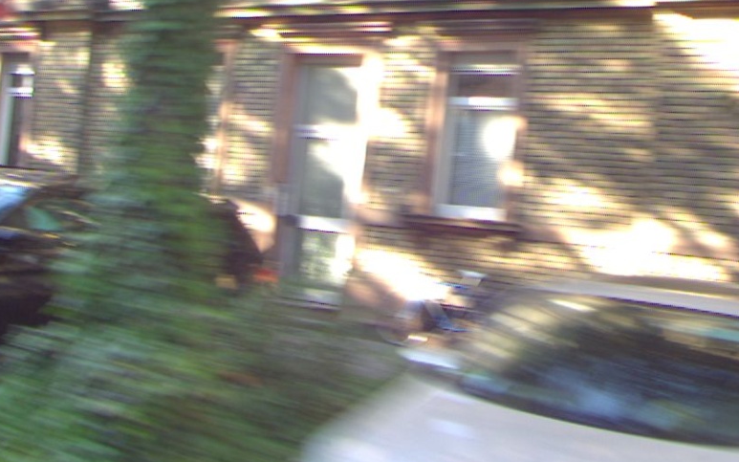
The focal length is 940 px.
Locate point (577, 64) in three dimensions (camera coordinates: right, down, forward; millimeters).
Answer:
(2456, -1883, 11043)

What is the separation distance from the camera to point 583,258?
425 inches

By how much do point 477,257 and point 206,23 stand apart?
23.4ft

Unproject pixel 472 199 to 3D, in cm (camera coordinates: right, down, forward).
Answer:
(132, -38, 1198)

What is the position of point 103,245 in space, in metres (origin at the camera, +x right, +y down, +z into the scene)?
(-1.34, 0.07, 4.84)

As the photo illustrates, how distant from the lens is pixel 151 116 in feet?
15.7

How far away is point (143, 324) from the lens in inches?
184

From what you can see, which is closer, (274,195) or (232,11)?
(232,11)

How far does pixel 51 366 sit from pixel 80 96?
1114 centimetres

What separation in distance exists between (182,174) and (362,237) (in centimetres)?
775

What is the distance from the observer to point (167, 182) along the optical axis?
15.5 feet

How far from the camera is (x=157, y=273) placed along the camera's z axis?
473 centimetres

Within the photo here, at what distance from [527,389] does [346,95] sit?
8972 millimetres

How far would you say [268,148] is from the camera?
526 inches

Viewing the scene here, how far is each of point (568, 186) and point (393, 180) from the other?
7.77 feet

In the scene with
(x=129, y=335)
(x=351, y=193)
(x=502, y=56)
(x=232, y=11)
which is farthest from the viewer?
(x=351, y=193)

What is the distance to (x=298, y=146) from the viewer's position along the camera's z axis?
43.7ft

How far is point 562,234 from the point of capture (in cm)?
1097

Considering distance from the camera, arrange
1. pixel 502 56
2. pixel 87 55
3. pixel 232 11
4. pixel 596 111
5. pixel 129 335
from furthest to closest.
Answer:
pixel 87 55, pixel 502 56, pixel 596 111, pixel 232 11, pixel 129 335

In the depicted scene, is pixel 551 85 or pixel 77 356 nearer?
pixel 77 356

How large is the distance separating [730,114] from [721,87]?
0.30m

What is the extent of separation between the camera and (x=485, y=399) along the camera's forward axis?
3.57 m
